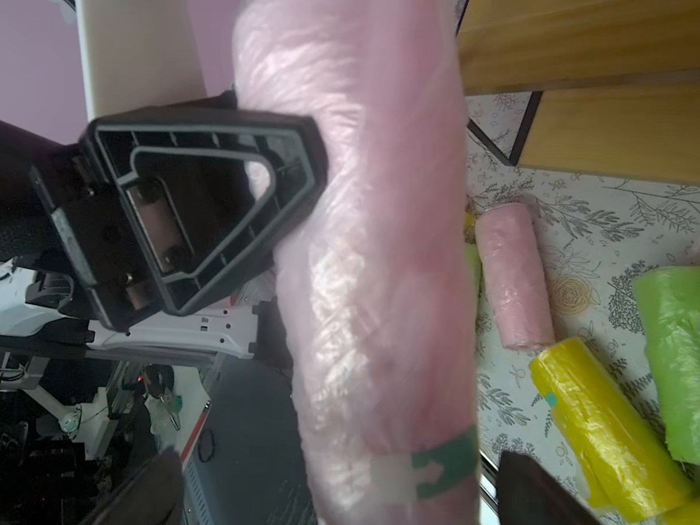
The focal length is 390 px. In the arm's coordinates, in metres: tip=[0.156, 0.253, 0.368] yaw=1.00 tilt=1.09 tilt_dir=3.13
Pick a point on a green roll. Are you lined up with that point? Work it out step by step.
Green roll: pixel (692, 349)
Spot straight below the gripper: (632, 448)
Error right in the picture ≈ 0.052 m
Error up in the picture ≈ 0.064 m
Picture right, in the arm's axes = (cos(yaw), sin(yaw)) = (cos(1.00), sin(1.00)) = (0.540, 0.841)
Picture up, in the arm's axes = (-sin(yaw), cos(yaw)) = (-0.841, 0.540)
Move = error right * picture right + error up * picture up = 0.052 * (0.540, 0.841) + 0.064 * (-0.841, 0.540) = (-0.026, 0.078) m
New position = tip + move = (0.156, 0.253) + (-0.026, 0.078) = (0.130, 0.331) m
Length of the move = sqrt((-0.026)^2 + 0.078^2) = 0.082 m
Lined up (within 0.02 m)? 0.082 >= 0.02, so no
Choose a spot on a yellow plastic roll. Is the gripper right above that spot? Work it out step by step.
Yellow plastic roll: pixel (634, 478)
Spot straight below the gripper: (632, 448)
Error right in the picture ≈ -0.003 m
Error up in the picture ≈ -0.019 m
Picture right, in the arm's axes = (cos(yaw), sin(yaw)) = (cos(1.00), sin(1.00)) = (0.540, 0.841)
Picture up, in the arm's axes = (-sin(yaw), cos(yaw)) = (-0.841, 0.540)
Move = error right * picture right + error up * picture up = -0.003 * (0.540, 0.841) + (-0.019) * (-0.841, 0.540) = (0.014, -0.013) m
New position = tip + move = (0.156, 0.253) + (0.014, -0.013) = (0.170, 0.240) m
Length of the move = sqrt(0.014^2 + (-0.013)^2) = 0.019 m
Lined up (within 0.02 m)? 0.019 < 0.02, so yes
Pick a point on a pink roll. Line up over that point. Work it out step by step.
Pink roll: pixel (502, 229)
Spot straight below the gripper: (632, 448)
Error right in the picture ≈ -0.069 m
Error up in the picture ≈ 0.198 m
Picture right, in the arm's axes = (cos(yaw), sin(yaw)) = (cos(1.00), sin(1.00)) = (0.540, 0.841)
Picture up, in the arm's axes = (-sin(yaw), cos(yaw)) = (-0.841, 0.540)
Move = error right * picture right + error up * picture up = -0.069 * (0.540, 0.841) + 0.198 * (-0.841, 0.540) = (-0.204, 0.049) m
New position = tip + move = (0.156, 0.253) + (-0.204, 0.049) = (-0.048, 0.302) m
Length of the move = sqrt((-0.204)^2 + 0.049^2) = 0.210 m
Already lined up (within 0.02 m)? 0.210 >= 0.02, so no
